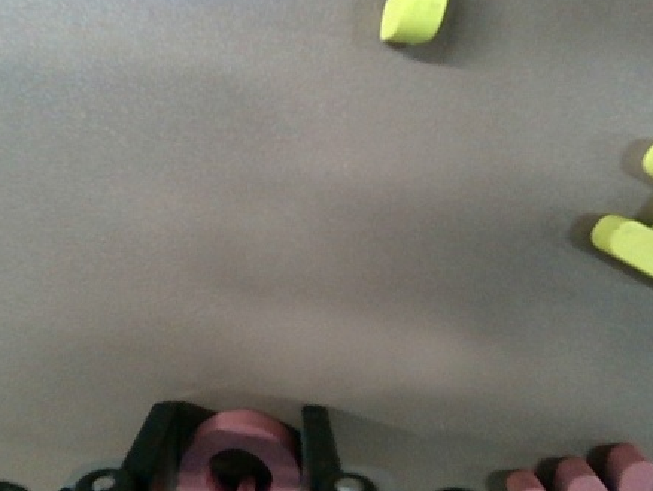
sensor-to-spot at pixel <543, 114> distance:
137 mm.
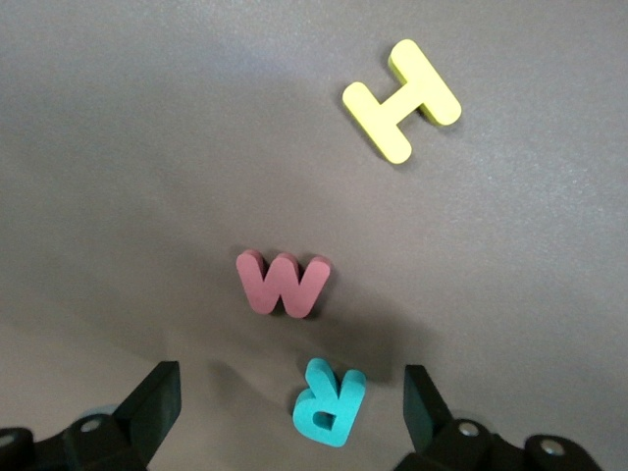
sensor-to-spot at pixel <126, 159> distance:
148 mm.
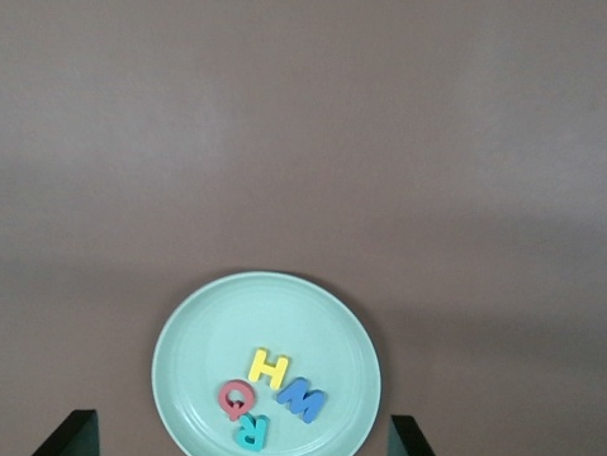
sensor-to-spot at pixel <57, 63> distance:
424 mm.
